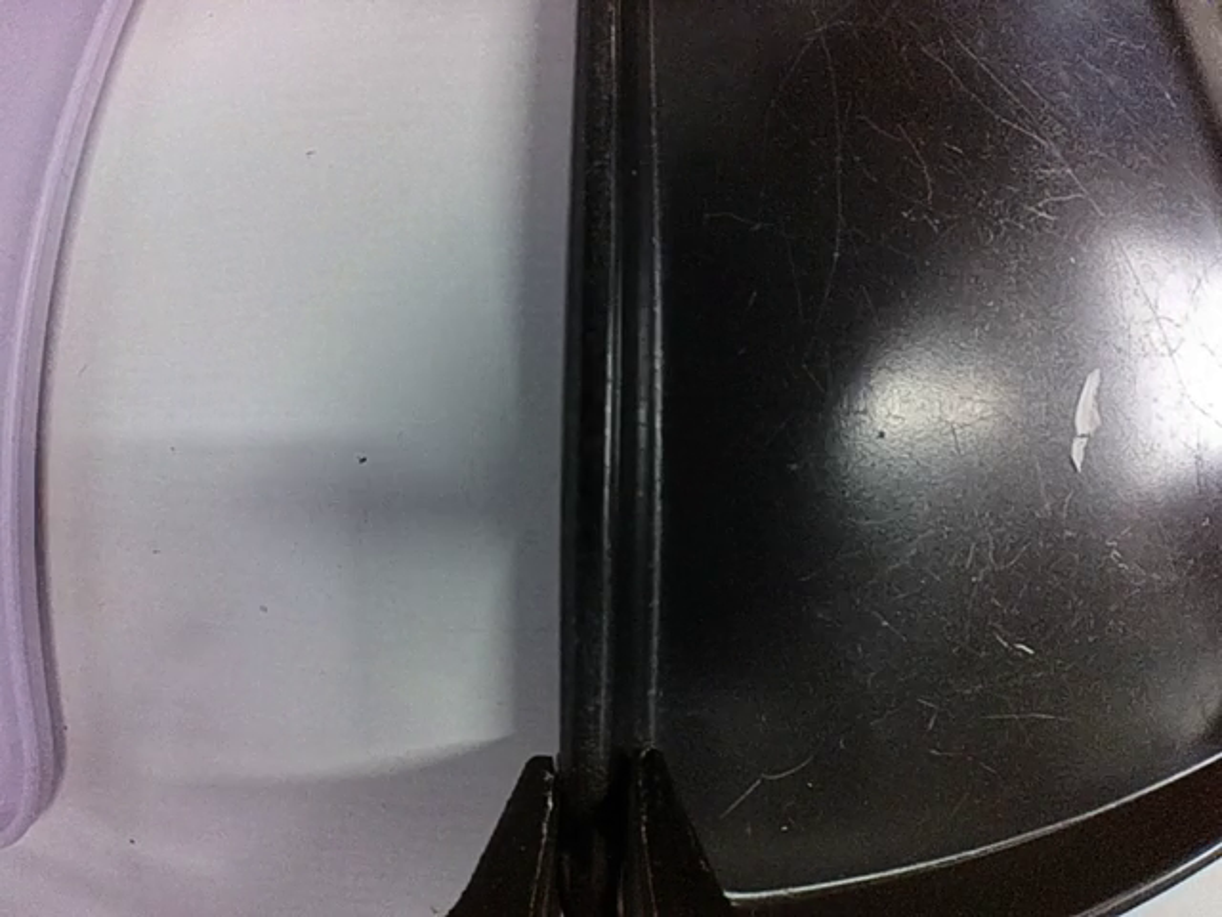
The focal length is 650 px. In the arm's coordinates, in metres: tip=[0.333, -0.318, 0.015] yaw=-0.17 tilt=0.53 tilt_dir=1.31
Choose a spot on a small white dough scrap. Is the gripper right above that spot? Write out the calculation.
Small white dough scrap: at (1085, 421)
Going straight down, the gripper lands at: (590, 783)
Error right in the picture ≈ 0.107 m
Error up in the picture ≈ 0.059 m
Picture right, in the arm's axes = (cos(yaw), sin(yaw)) = (cos(-0.17), sin(-0.17)) = (0.986, -0.169)
Picture up, in the arm's axes = (-sin(yaw), cos(yaw)) = (0.169, 0.986)
Move = error right · picture right + error up · picture up = 0.107 · (0.986, -0.169) + 0.059 · (0.169, 0.986) = (0.115, 0.040) m
Goal = tip + move = (0.333, -0.318) + (0.115, 0.040) = (0.448, -0.278) m
Length of the move = √(0.115² + 0.040²) = 0.122 m
Lined up (within 0.02 m)? 0.122 ≥ 0.02, so no
